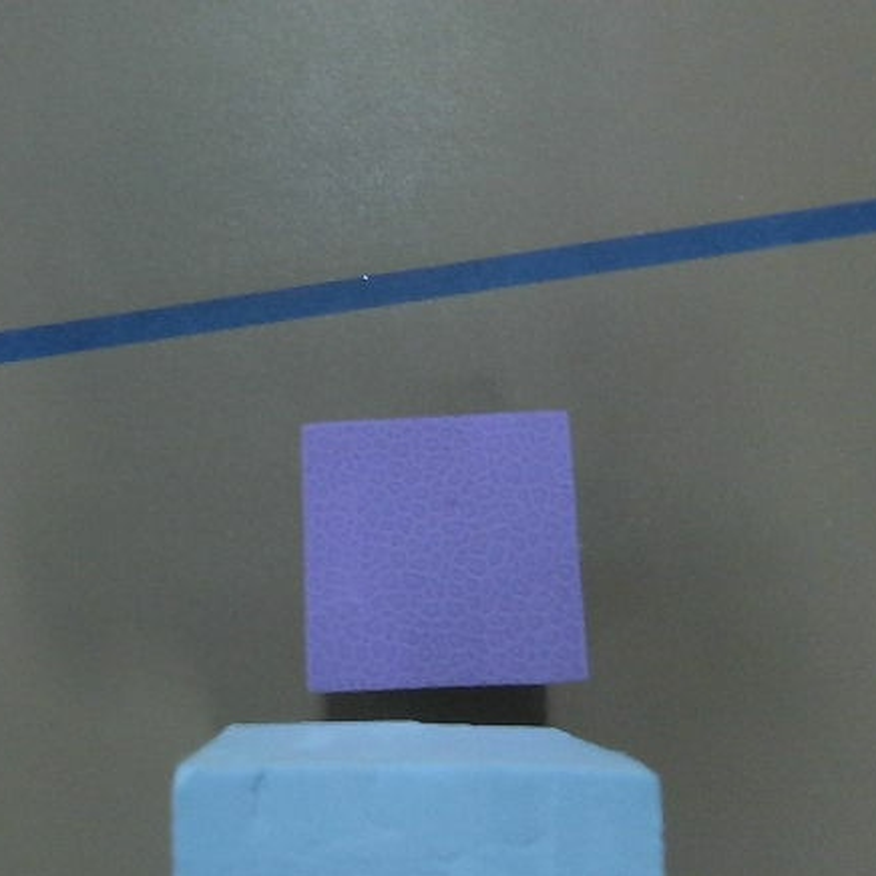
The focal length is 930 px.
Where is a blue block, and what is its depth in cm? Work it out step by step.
Pixel: (336, 842)
Opposite edges: (175, 842), (662, 842)
Apparent span = 662 - 175 = 487 px
Physical span ≈ 6.3 cm
Depth = focal length · physical span / apparent span = 930 · 6.3 / 487 = 12.0 cm
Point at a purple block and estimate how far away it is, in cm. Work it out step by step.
Pixel: (439, 521)
Opposite edges: (305, 556), (576, 546)
Apparent span = √((576 - 305)² + (556 - 546)²) = 271 px
Physical span ≈ 5.9 cm
Depth = focal length · physical span / apparent span = 930 · 5.9 / 271 = 20.2 cm
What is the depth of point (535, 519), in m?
0.203
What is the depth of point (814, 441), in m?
0.262
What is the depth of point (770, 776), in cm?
24.9
